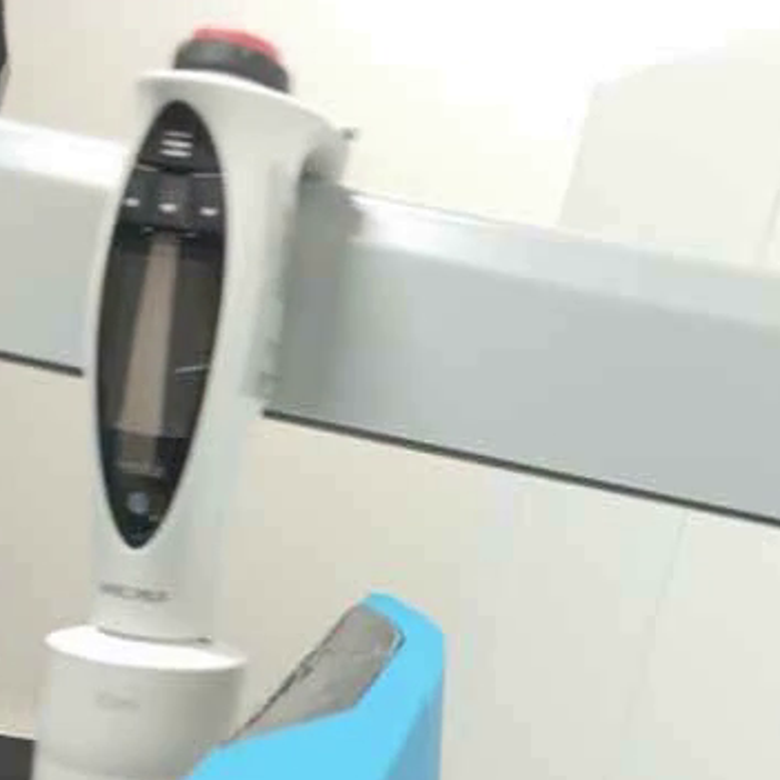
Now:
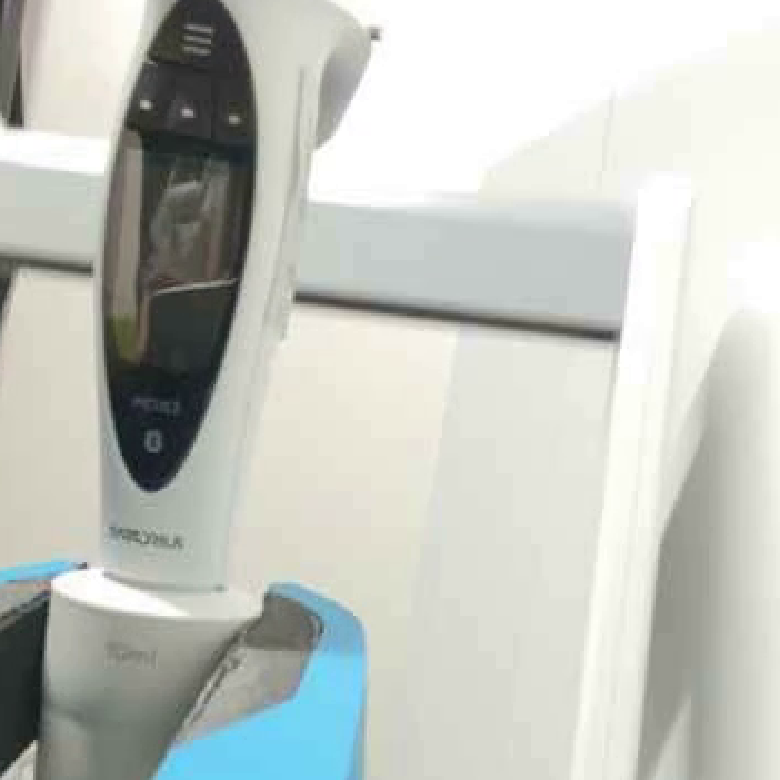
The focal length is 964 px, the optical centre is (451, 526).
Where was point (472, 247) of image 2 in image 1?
[616, 357]
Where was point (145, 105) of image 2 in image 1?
moved
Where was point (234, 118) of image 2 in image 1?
moved
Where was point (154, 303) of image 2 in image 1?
moved
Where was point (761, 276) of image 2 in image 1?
out of view
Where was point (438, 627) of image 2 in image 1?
[485, 722]
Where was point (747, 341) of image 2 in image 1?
out of view
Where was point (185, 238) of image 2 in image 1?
moved
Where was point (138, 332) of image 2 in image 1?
moved
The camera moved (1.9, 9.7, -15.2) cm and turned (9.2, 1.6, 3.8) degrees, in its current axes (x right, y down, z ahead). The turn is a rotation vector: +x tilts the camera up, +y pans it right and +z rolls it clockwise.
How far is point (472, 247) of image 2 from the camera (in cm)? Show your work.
Same point in image 1: (616, 357)
Lens distortion: small
Without the rotation = (616, 357) rotated by (-9.2, -1.6, -3.8) degrees = (580, 504)
Shift in y = 504 − 247 = 257 px
Pixels from centre = 504 − 526 = -22 px
Depth = (focal length × move down − pixels from centre × move ahead) / shift = (964 × 9.7 − (-22) × (-15.2)) / 257 = (9350.8 − 334.4) / 257 = 9016.4 / 257 = 35.1 cm
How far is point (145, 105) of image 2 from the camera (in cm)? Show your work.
Same point in image 1: it moved, so can't triangulate
Estimated depth ≈ 10.7 cm
